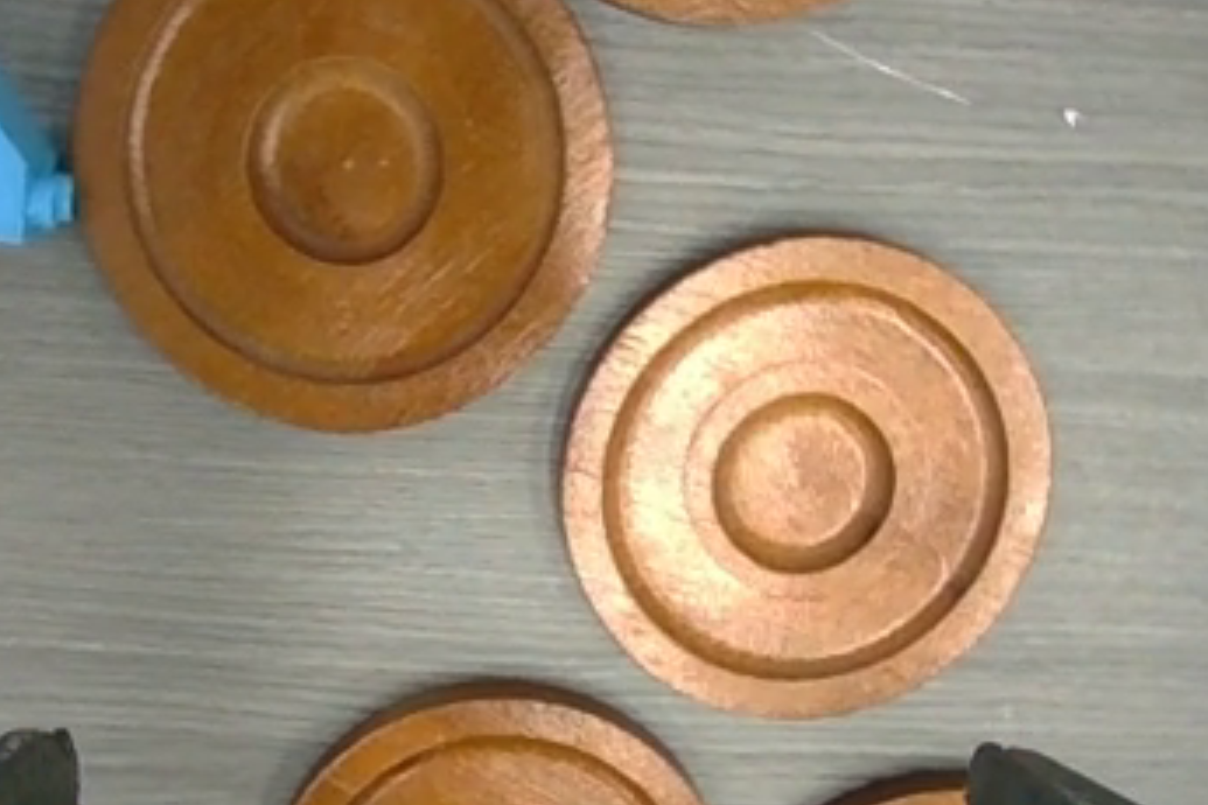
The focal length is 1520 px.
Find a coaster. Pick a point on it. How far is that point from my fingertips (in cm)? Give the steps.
Where the fingertips would meet: at (516, 762), depth ≈ 14.9 cm
Coaster: at (341, 159), depth ≈ 31.1 cm
Forward = object depth - fingertip depth = 31.1 - 14.9 = 16.2 cm
Right of the fingertips ≈ -3.9 cm
Down from the fingertips ≈ -10.4 cm
Distance = sqrt(forward^2 + right^2 + down^2) = sqrt(16.2^2 + (-3.9)^2 + (-10.4)^2) = 19.6 cm
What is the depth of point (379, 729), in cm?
34.9
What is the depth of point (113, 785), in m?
0.36
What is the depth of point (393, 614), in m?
0.35
